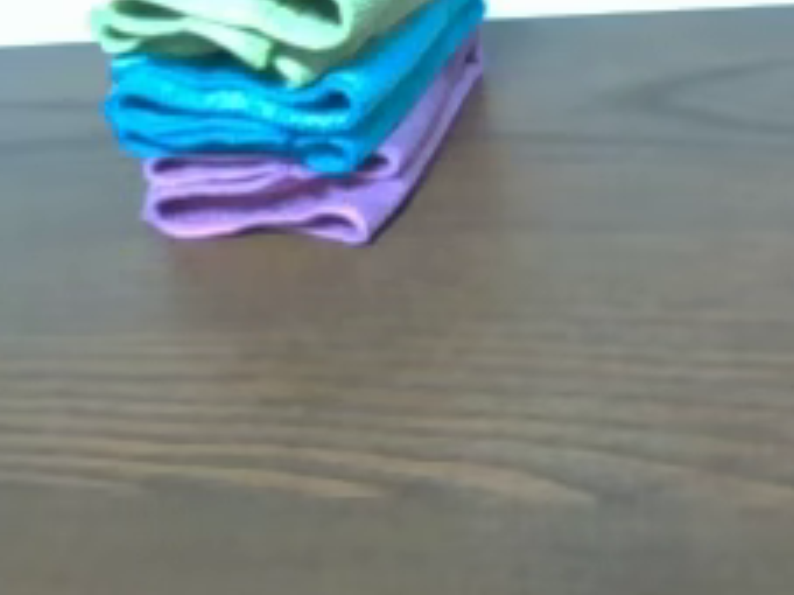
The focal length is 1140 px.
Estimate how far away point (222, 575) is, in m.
0.322
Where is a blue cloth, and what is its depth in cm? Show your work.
Location: (187, 106)
Endpoints: (119, 141), (439, 67)
Apparent size = sqrt((439 - 119)^2 + (141 - 67)^2) = 328 px
Actual size: about 13.2 cm
Depth = focal length * actual size / apparent size = 1140 * 13.2 / 328 = 45.9 cm
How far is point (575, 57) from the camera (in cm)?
54.7
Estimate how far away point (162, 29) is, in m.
0.406
